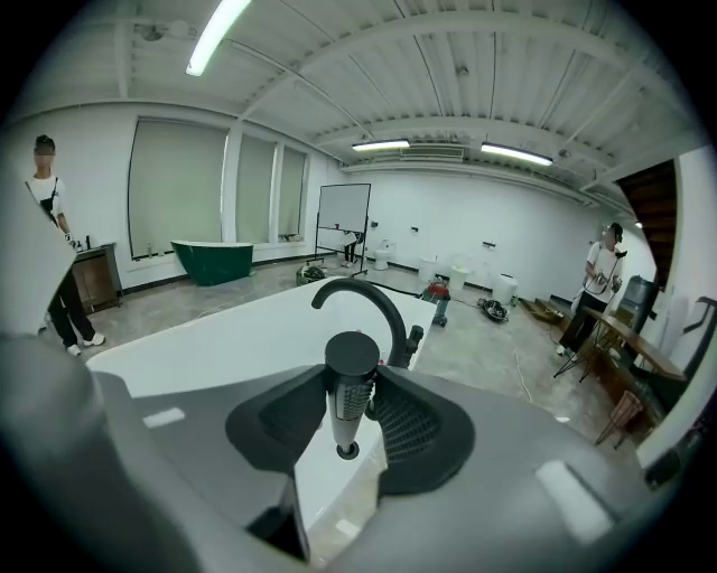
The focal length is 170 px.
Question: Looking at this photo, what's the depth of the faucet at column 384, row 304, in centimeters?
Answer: Approx. 26.4 centimeters

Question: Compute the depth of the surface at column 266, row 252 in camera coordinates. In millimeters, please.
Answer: Approx. 3445 millimeters

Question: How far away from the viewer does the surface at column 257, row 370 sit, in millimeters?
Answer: Approx. 764 millimeters

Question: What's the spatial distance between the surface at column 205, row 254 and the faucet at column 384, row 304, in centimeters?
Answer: Approx. 275.9 centimeters

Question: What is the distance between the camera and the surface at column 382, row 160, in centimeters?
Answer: Approx. 381.0 centimeters

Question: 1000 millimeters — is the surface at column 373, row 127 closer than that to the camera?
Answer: No

